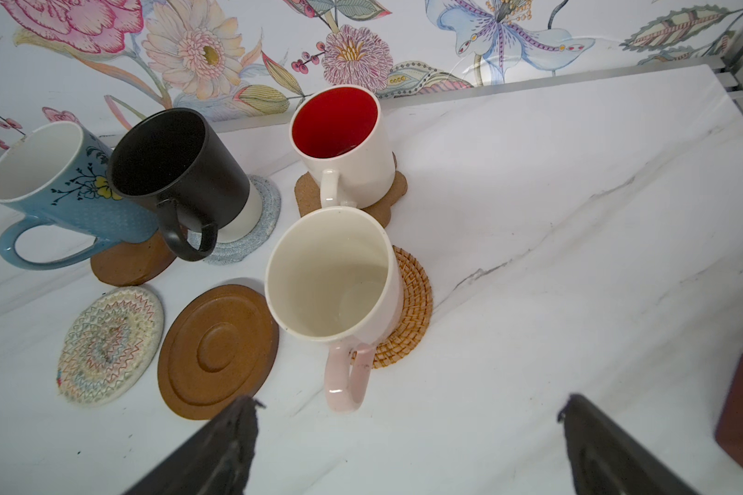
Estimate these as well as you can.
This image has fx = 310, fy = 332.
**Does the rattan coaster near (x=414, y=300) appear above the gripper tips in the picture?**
Yes.

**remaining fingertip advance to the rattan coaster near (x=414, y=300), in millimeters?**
~164 millimetres.

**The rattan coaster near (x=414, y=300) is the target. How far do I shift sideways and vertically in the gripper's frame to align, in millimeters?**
Right 4 millimetres; down 82 millimetres.

